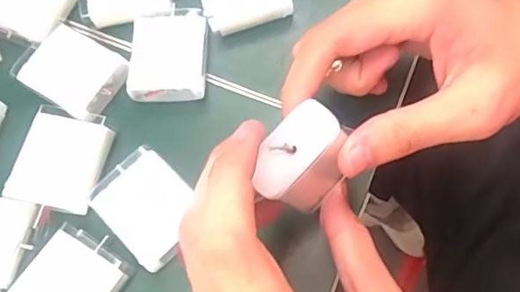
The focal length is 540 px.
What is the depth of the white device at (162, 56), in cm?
30.8
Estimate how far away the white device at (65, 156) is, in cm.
28.0
